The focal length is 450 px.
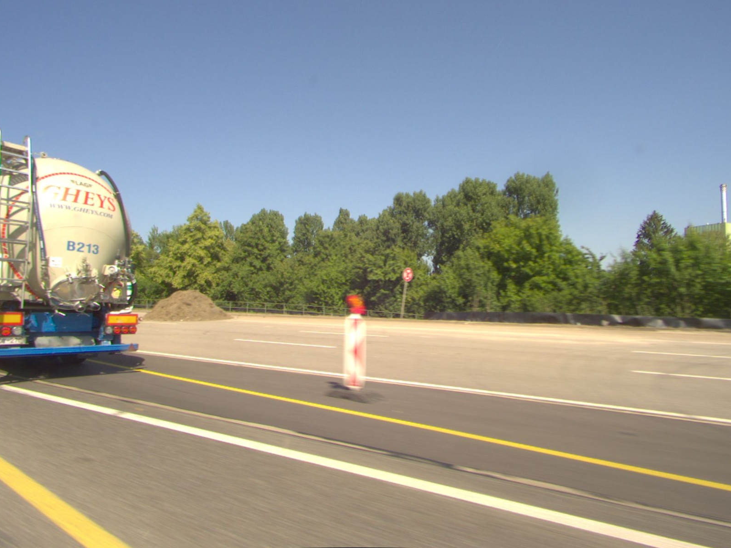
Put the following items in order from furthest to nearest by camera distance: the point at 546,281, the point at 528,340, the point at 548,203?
the point at 548,203 > the point at 546,281 > the point at 528,340

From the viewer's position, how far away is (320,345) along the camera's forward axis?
14418 mm

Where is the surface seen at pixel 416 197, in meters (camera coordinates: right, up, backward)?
(7.84, 11.32, -69.38)

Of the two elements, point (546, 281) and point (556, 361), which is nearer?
point (556, 361)

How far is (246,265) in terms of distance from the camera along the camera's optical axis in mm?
44397

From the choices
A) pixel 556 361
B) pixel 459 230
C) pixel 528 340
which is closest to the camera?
pixel 556 361

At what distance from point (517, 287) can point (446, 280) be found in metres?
5.09

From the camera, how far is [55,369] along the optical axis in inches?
337

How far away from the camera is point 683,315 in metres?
23.5

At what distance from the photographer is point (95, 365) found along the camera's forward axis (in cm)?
940

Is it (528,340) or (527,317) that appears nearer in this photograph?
(528,340)

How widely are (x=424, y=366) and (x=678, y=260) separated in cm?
2020

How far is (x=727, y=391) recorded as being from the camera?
8219 mm

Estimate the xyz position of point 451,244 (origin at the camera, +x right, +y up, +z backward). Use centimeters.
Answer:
(1132, 377, -5987)

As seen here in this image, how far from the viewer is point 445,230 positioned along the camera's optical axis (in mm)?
67749

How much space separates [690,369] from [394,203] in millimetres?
62430

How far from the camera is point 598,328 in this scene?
20908 mm

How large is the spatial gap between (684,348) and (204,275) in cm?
3877

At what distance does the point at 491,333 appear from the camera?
1835cm

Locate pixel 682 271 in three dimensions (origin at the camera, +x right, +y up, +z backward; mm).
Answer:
(16715, 148, -24115)

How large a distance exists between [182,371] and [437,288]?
26.4 m

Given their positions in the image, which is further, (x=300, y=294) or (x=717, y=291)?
(x=300, y=294)

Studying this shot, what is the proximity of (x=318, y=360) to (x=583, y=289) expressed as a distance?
1983cm
